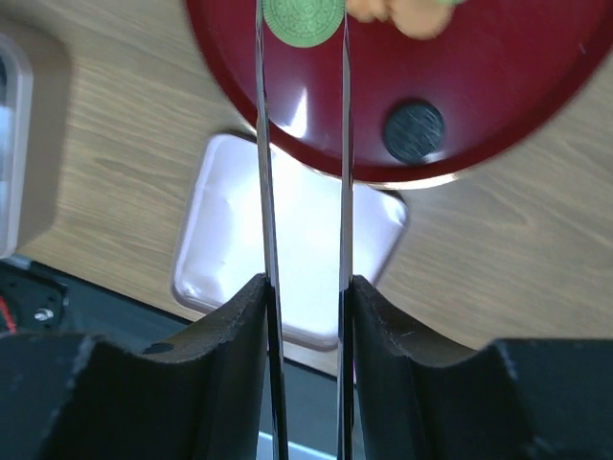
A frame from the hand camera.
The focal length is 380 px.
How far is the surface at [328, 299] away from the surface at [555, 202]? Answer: about 21.0 centimeters
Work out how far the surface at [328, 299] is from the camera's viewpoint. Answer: about 35.8 centimeters
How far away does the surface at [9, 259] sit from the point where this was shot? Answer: about 36.8 centimeters
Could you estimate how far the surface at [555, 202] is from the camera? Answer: about 30.3 centimeters
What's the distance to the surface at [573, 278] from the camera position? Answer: about 33.0 centimeters
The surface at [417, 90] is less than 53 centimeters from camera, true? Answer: yes
